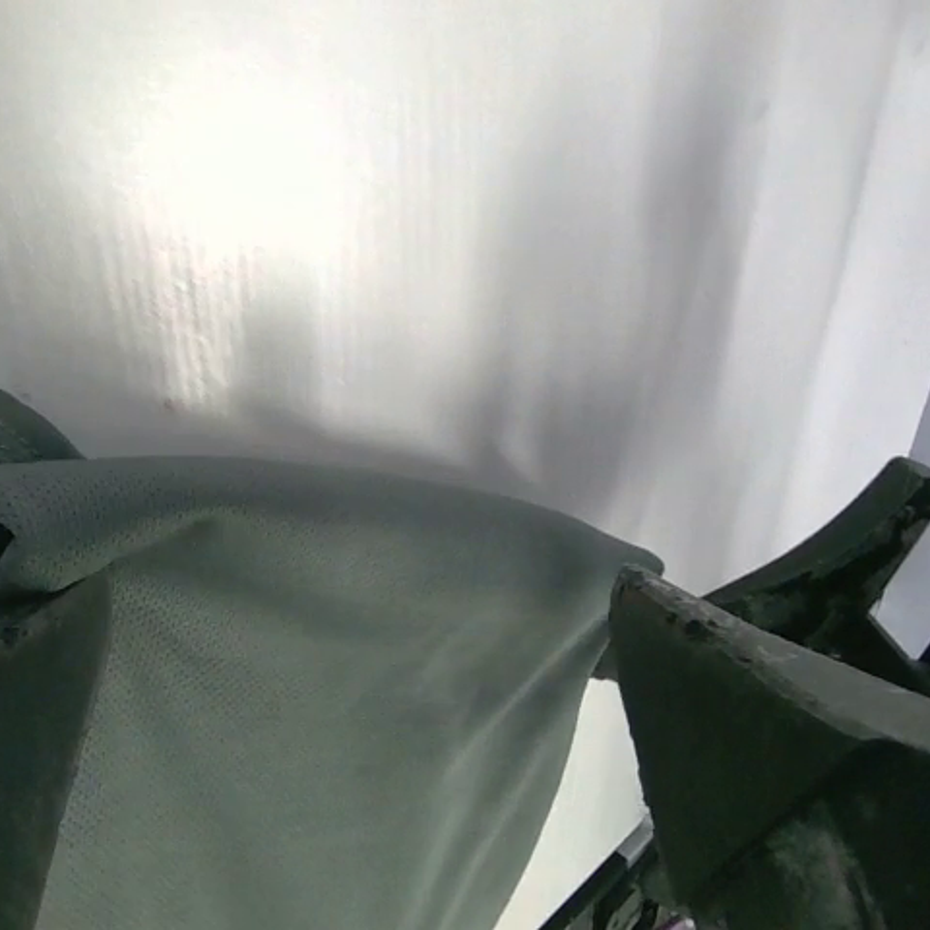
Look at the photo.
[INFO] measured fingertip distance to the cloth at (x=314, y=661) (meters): 0.05
